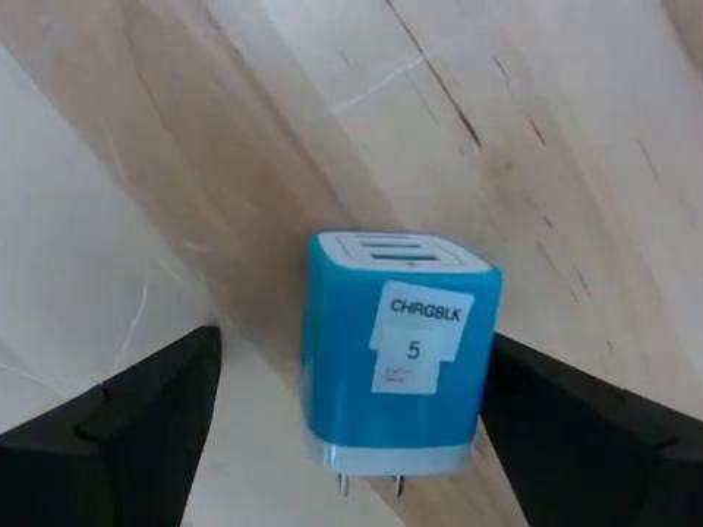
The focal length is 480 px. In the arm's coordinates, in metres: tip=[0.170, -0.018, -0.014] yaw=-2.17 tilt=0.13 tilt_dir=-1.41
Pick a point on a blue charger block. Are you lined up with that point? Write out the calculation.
Blue charger block: at (403, 290)
Where the gripper would land: (347, 346)
Gap right in the picture ≈ 0.004 m
Gap up in the picture ≈ 0.023 m
Picture right, in the arm's axes = (cos(yaw), sin(yaw)) = (cos(-2.17), sin(-2.17)) = (-0.564, -0.826)
Picture up, in the arm's axes = (-sin(yaw), cos(yaw)) = (0.826, -0.564)
Move = gap right × picture right + gap up × picture up = 0.004 × (-0.564, -0.826) + 0.023 × (0.826, -0.564) = (0.017, -0.016) m
New position = tip + move = (0.170, -0.018) + (0.017, -0.016) = (0.187, -0.034) m
Length of the move = √(0.017² + (-0.016)²) = 0.023 m
Lined up (within 0.02 m)? 0.023 ≥ 0.02, so no
